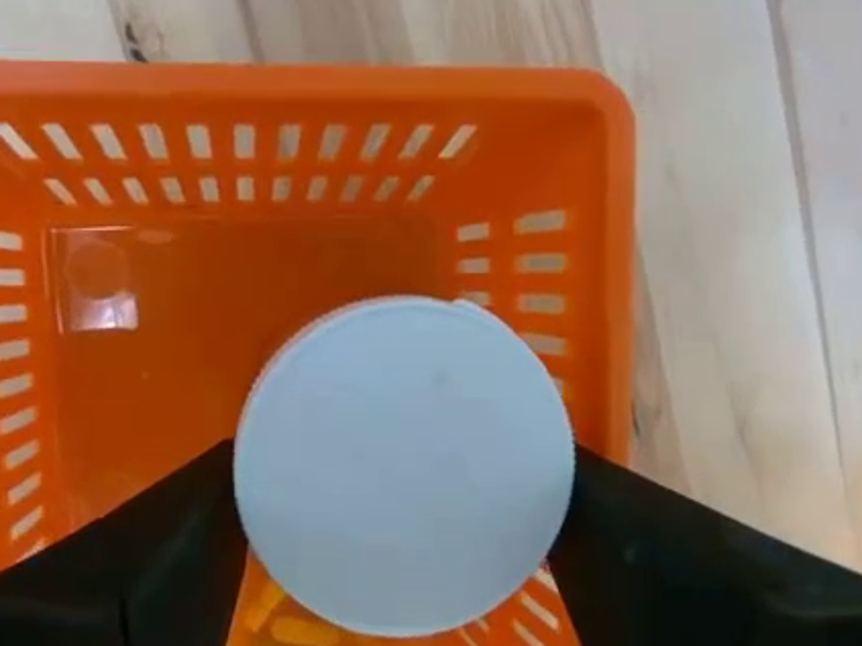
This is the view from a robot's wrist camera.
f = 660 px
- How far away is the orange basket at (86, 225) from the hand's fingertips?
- About 8.3 cm
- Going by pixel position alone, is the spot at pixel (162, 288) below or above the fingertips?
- Above
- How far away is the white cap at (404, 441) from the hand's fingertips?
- About 3.6 cm
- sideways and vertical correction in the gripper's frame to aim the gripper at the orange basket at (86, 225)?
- Left: 6.3 cm, up: 3.3 cm
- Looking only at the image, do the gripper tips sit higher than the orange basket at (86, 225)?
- No
